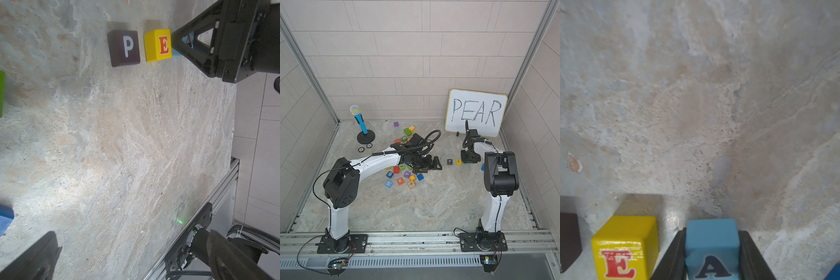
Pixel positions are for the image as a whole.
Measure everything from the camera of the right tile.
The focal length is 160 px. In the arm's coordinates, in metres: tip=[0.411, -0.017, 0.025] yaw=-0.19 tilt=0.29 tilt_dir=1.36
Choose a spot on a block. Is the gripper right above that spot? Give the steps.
Block: pixel (710, 245)
Spot straight below the gripper: (713, 238)
Gap right in the image ≈ -0.001 m
Gap up in the image ≈ 0.004 m
Image right, in the arm's axes = (cos(yaw), sin(yaw)) = (cos(-0.19), sin(-0.19)) = (0.982, -0.189)
Image up, in the arm's axes = (-sin(yaw), cos(yaw)) = (0.189, 0.982)
Move = gap right × image right + gap up × image up = -0.001 × (0.982, -0.189) + 0.004 × (0.189, 0.982) = (0.000, 0.004) m
Target = tip + move = (0.411, -0.017) + (0.000, 0.004) = (0.411, -0.013) m
Length of the move = √(0.000² + 0.004²) = 0.004 m
Lined up (within 0.02 m)? 0.004 < 0.02, so yes
